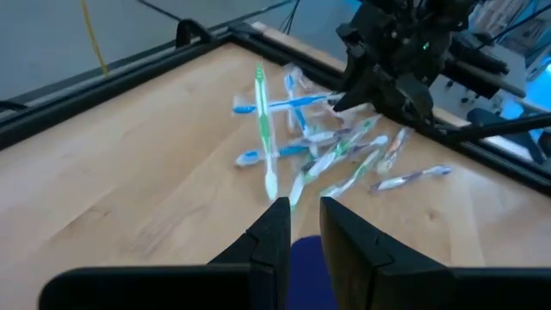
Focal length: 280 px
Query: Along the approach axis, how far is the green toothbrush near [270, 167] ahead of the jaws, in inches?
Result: About 8.9 inches along the axis.
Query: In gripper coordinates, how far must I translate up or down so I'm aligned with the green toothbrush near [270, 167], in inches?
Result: Shift 2.9 inches down.
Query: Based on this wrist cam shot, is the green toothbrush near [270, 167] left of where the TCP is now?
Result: Yes
